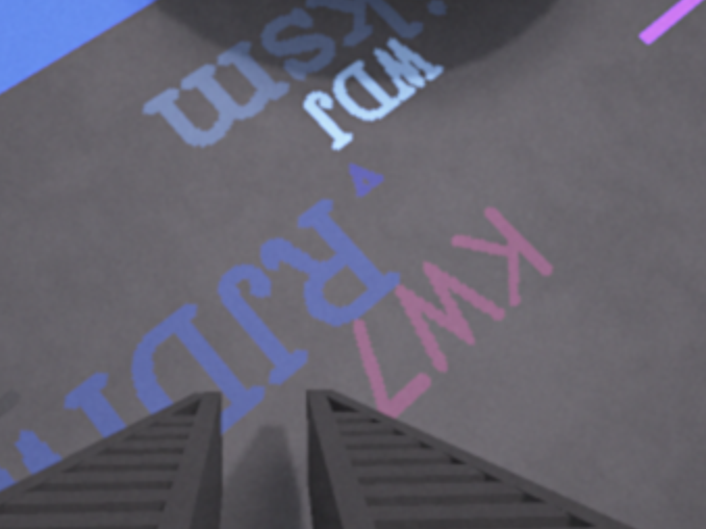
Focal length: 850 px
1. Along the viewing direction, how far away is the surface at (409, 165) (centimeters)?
Around 18.2 cm
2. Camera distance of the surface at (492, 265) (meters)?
Around 0.177 m
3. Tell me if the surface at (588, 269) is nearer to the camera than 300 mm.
Yes
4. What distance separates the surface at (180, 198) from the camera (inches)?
Around 6.7 in
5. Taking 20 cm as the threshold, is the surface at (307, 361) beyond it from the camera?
No
